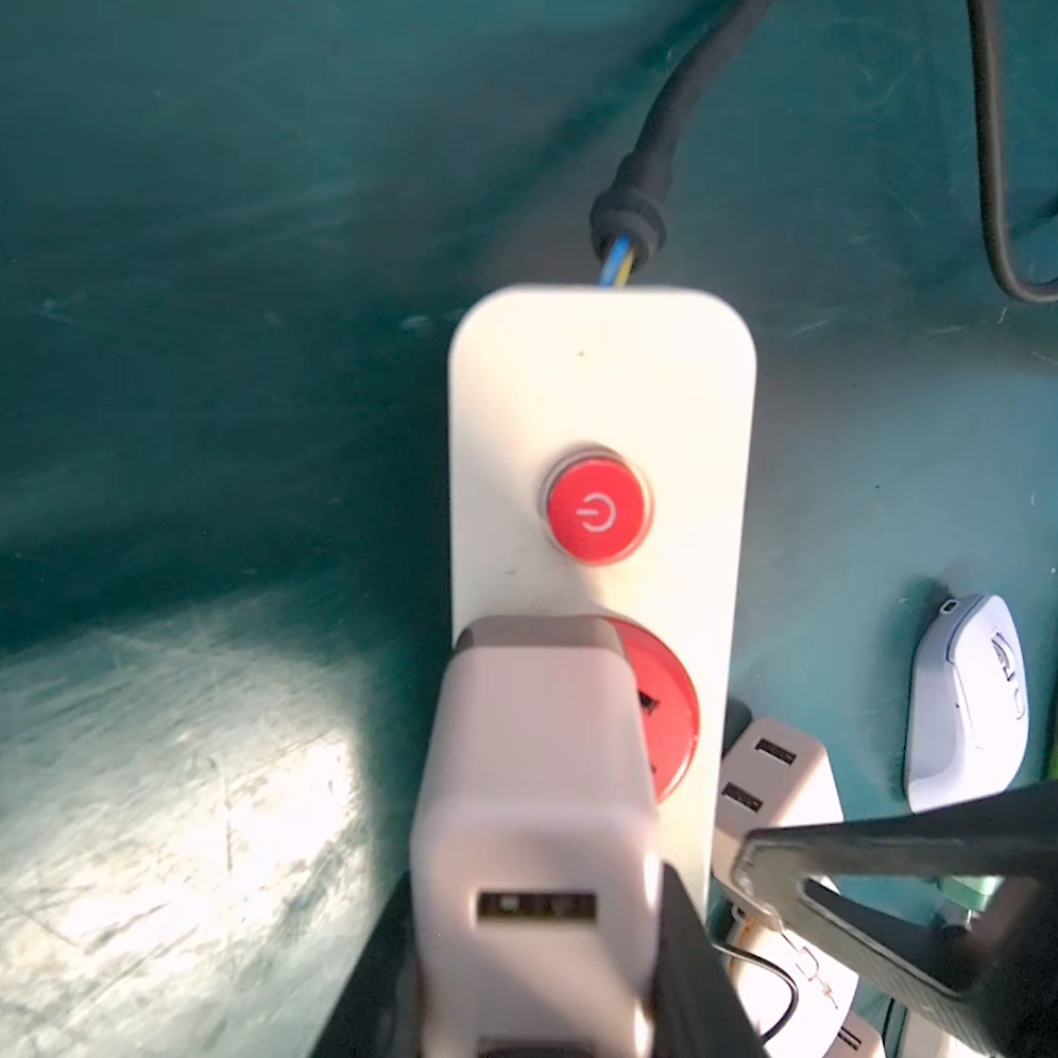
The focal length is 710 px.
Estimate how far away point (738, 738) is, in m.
0.220
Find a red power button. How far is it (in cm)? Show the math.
Position in the image: (597, 502)
Edge pixels: (558, 470), (635, 547)
Size in pixels = sqrt((635 - 558)^2 + (547 - 470)^2) = 109 px
Real size ≈ 1.5 cm
Distance = focal length * real size / size in pixels = 710 * 1.5 / 109 = 9.8 cm
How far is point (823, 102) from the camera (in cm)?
17.8
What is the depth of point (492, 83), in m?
0.120
